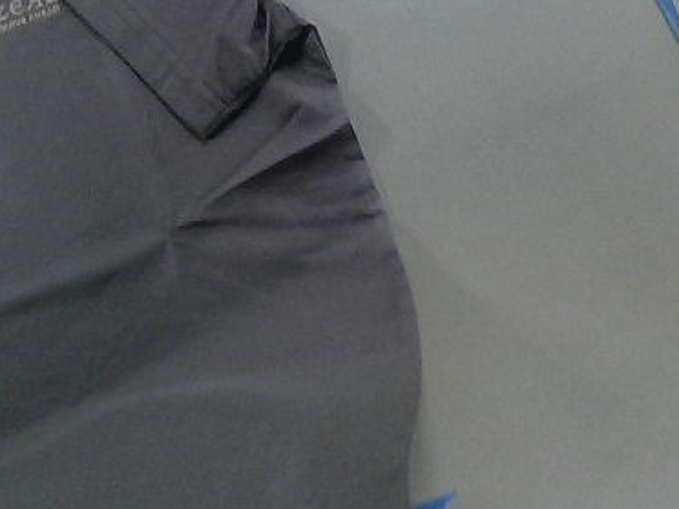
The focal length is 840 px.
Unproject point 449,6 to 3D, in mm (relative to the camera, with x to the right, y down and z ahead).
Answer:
(58, -130, 431)

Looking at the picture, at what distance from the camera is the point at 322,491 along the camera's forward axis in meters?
0.412

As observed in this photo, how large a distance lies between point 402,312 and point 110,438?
0.516 feet

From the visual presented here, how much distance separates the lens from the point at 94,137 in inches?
17.65

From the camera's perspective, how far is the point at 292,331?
0.422 metres

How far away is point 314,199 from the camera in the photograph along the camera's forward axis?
428mm

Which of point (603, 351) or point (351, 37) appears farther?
point (351, 37)

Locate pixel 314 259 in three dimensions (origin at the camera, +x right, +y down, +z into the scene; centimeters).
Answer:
(-1.2, 0.3, 42.5)

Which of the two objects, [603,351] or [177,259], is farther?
[177,259]

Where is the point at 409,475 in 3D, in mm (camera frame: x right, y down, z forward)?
(33, 104, 407)

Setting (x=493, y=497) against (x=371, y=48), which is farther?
(x=371, y=48)

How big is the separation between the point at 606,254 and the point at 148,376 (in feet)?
0.765

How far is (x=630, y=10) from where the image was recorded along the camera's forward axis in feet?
1.370

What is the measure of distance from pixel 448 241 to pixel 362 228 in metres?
0.043

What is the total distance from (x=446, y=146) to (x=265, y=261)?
0.355 feet

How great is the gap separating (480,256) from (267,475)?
147 mm

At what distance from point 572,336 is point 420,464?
0.308 feet

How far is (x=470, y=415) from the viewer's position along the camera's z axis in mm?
407

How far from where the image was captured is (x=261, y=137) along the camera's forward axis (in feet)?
1.426

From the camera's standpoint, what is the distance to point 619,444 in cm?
39.6

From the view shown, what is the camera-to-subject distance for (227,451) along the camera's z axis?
0.420 metres
